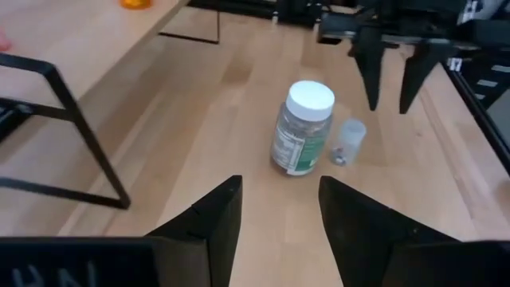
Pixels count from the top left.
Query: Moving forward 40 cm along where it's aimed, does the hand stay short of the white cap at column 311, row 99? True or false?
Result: false
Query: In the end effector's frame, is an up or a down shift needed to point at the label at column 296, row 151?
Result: down
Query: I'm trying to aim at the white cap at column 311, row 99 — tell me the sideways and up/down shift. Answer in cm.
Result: right: 4.5 cm, up: 1.0 cm
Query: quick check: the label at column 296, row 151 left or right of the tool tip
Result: right
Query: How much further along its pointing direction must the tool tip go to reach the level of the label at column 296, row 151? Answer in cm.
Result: approx. 18.2 cm
